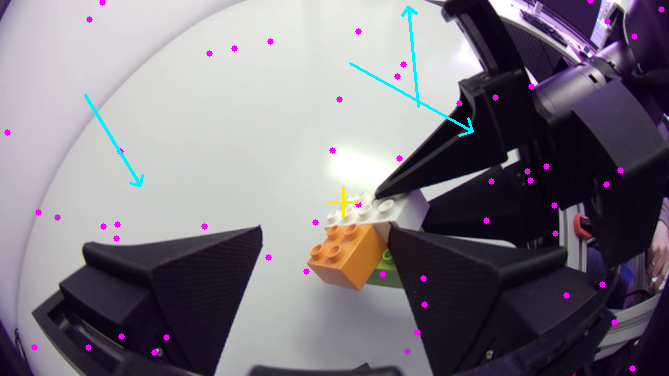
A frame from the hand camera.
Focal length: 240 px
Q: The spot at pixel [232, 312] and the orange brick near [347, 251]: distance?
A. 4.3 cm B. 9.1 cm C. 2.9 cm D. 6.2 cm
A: D
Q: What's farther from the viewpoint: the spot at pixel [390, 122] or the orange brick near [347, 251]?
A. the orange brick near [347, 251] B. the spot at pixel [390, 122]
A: B
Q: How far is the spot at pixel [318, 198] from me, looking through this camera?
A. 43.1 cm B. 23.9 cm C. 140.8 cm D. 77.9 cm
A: B
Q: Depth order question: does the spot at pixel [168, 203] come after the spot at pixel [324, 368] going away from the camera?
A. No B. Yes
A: B
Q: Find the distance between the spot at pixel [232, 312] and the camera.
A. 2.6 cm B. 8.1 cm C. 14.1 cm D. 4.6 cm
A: B
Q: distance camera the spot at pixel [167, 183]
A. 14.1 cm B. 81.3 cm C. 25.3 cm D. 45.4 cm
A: C
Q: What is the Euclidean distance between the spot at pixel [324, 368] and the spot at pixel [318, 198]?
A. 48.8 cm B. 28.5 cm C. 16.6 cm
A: C
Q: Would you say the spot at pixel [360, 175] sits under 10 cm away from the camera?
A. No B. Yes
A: A
